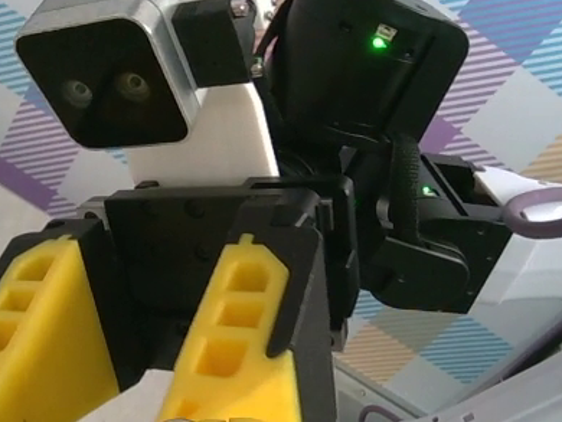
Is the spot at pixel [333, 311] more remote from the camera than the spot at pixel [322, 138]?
Nope.
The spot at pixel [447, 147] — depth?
26.3 inches.
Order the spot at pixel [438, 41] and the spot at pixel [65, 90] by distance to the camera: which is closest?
The spot at pixel [65, 90].
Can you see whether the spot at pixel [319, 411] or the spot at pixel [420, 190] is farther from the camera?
The spot at pixel [420, 190].
